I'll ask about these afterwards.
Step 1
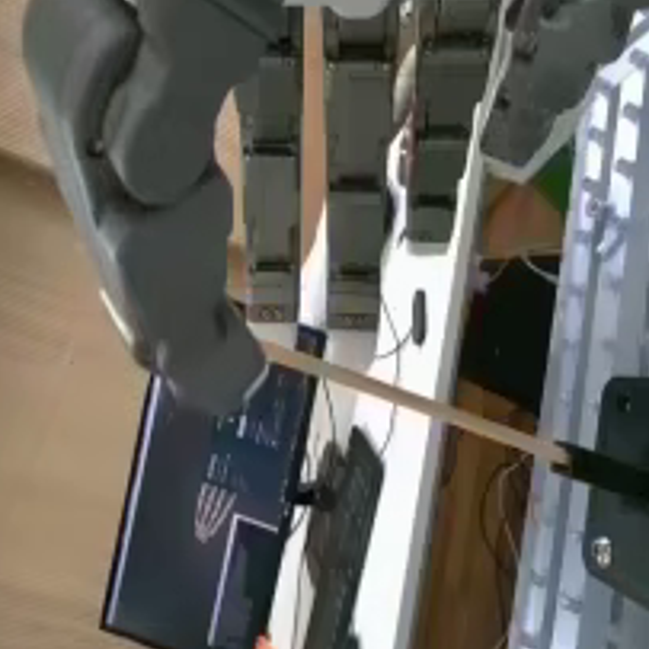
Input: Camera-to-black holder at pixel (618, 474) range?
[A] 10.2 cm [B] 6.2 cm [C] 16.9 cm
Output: C
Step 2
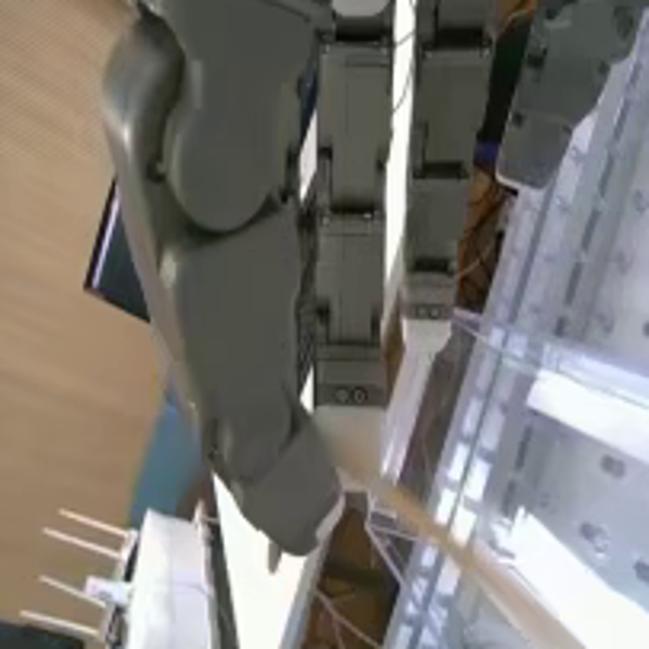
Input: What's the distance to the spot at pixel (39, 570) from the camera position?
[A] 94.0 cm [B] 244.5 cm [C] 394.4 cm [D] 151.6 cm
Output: B
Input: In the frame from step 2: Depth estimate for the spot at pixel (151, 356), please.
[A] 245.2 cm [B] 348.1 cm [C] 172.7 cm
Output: A
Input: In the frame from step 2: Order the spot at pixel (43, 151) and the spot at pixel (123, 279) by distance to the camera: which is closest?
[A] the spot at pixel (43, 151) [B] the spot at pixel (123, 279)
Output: B
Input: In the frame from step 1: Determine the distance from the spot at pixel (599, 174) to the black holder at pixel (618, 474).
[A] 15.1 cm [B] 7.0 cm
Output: A
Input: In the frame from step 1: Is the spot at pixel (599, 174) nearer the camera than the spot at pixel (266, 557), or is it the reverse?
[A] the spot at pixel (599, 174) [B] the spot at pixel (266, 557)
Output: A
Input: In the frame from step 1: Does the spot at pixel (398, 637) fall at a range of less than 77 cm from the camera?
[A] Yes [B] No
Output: A
